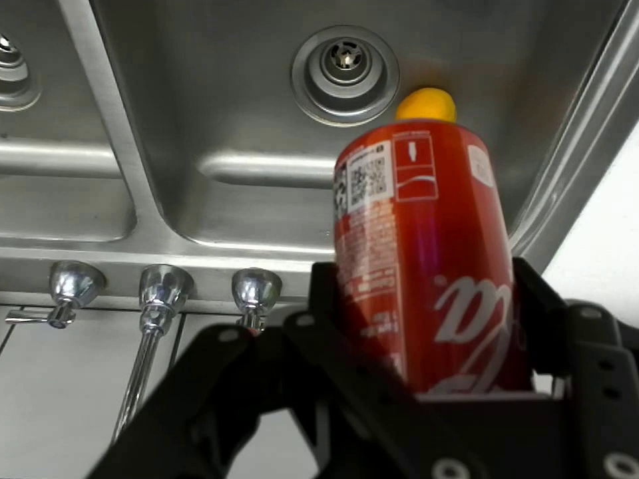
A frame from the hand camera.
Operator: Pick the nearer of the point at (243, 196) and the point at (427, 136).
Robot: The point at (427, 136), I think.
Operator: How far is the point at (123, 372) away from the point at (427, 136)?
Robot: It comes to 48.7 centimeters.
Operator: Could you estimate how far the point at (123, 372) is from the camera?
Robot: About 53.1 centimeters.
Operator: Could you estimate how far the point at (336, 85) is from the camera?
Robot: Around 49.9 centimeters.
